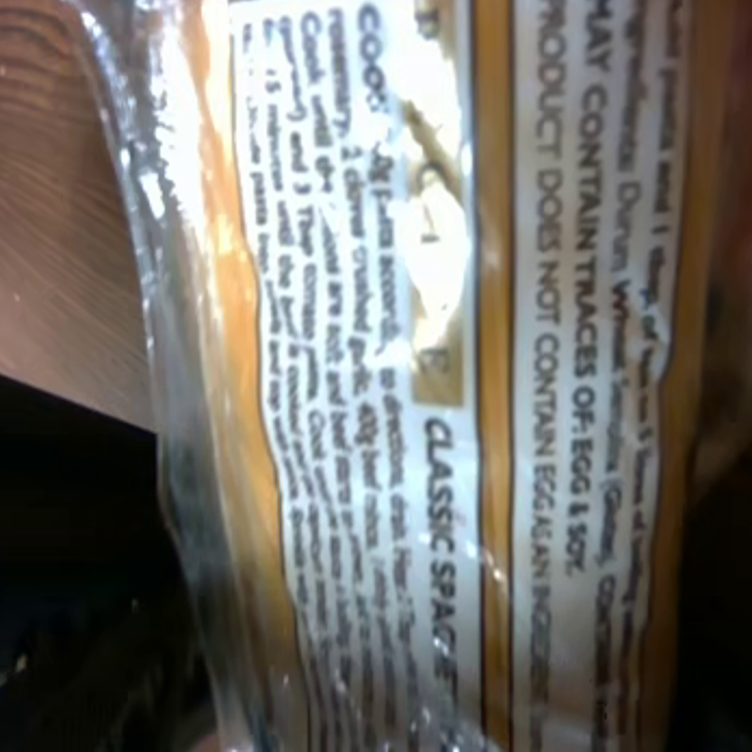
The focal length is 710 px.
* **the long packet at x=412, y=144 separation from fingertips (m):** 0.066
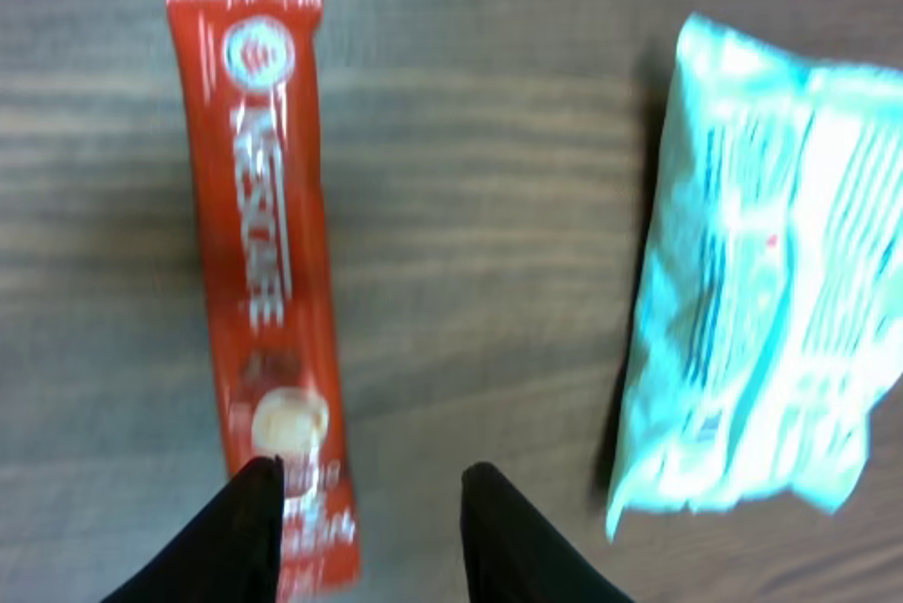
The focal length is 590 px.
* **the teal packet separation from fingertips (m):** 0.124
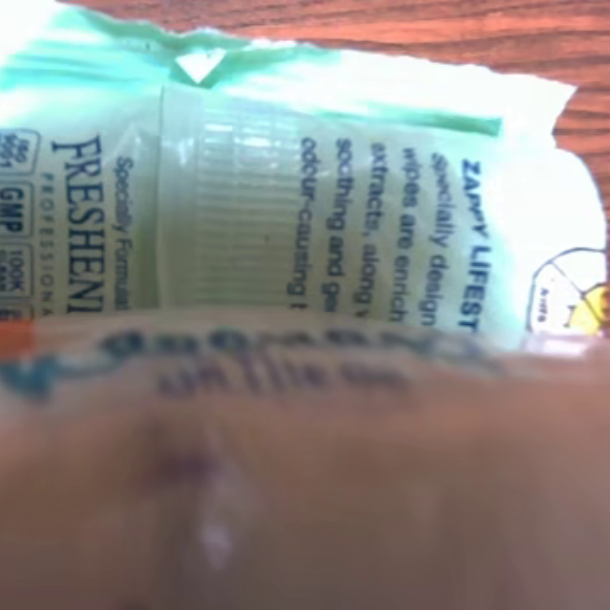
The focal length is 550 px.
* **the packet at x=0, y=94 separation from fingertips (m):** 0.089
